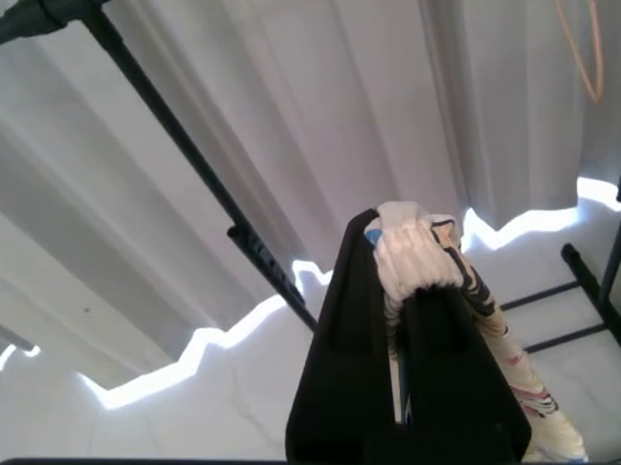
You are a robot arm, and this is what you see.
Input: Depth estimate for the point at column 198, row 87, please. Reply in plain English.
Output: The point at column 198, row 87 sits about 967 mm away.
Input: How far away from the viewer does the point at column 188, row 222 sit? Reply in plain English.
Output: I'd estimate 1203 mm.
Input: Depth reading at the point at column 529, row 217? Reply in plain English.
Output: Looks like 1315 mm.
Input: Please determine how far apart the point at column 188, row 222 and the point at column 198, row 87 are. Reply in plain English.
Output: 393 mm or so.
